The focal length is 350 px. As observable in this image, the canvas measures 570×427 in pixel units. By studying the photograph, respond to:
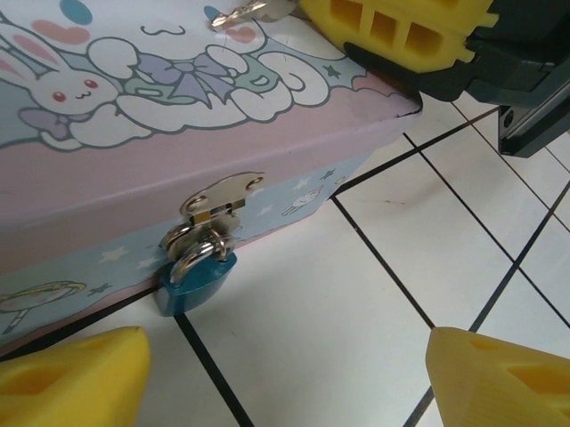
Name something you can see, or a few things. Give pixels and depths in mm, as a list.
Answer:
- tin (294, 151): 83 mm
- padlock (198, 277): 109 mm
- key (250, 13): 98 mm

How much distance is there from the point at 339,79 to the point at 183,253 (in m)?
0.067

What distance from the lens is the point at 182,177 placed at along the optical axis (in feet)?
0.217

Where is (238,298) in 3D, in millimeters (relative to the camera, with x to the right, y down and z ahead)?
(-17, 32, 137)

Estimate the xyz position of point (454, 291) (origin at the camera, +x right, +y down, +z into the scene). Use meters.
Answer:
(0.094, 0.041, 0.191)

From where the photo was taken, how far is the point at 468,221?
0.231 metres

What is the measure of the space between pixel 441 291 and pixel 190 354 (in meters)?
0.135

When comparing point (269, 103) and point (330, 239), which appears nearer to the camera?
point (269, 103)

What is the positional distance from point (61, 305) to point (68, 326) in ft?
0.074

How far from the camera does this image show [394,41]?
0.326ft

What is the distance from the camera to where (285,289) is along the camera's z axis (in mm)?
148

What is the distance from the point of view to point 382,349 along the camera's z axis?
6.01 inches

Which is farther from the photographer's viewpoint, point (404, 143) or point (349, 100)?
point (404, 143)

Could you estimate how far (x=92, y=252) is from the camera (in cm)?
7.2

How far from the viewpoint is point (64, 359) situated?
2.85 inches

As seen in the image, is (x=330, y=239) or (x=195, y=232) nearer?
(x=195, y=232)

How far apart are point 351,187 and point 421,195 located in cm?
5.6

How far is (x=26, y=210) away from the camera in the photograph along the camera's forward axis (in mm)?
51
